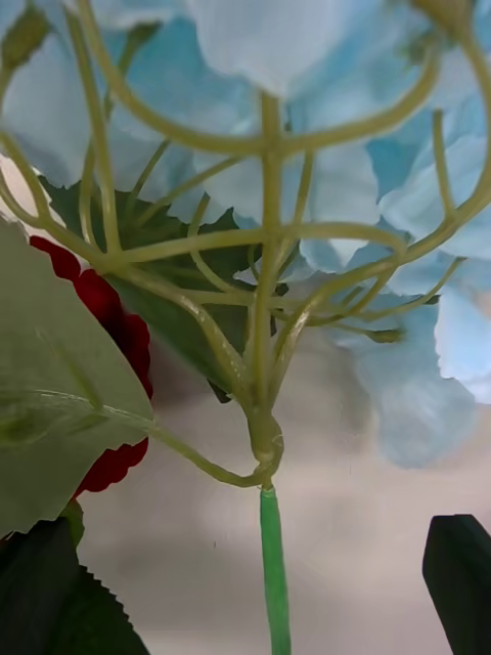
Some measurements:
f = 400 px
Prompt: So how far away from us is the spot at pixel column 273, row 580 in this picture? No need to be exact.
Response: 6 inches.

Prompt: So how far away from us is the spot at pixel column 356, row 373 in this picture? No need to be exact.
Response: 5 inches.

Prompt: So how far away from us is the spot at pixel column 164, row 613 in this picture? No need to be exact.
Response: 6 inches.

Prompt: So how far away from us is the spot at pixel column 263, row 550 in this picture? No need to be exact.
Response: 6 inches.

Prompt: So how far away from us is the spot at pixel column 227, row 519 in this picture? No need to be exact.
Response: 6 inches.

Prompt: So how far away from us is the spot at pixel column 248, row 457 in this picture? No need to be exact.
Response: 5 inches.

